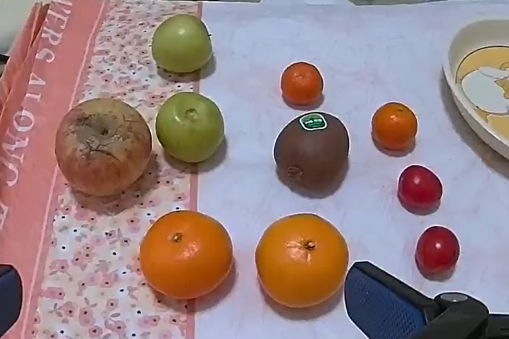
Suppose the brownish apple and the kiwi switched positions. On which side of the kiwi would the brownish apple then be, right or left? right
Splitting the image with a vertical line between the kiwi and the brownish apple, is the brownish apple in the right or left part? left
